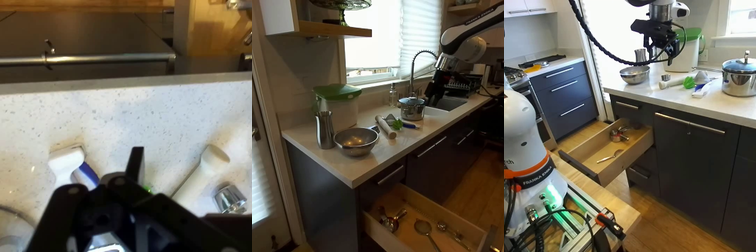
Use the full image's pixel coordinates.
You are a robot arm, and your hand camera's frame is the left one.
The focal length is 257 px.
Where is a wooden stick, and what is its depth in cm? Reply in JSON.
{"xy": [199, 176], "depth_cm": 38.4}
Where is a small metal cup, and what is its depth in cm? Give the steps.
Location: (230, 199)
Endpoints: (213, 197), (246, 198)
Apparent span = sqrt((246 - 213)**2 + (198 - 197)**2) = 33 px
Real span ~ 5.2 cm
Distance from the camera = focal length * real span / apparent span = 257 * 5.2 / 33 = 40.5 cm
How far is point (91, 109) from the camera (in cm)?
31.7
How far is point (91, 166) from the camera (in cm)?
36.1
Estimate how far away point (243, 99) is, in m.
0.363
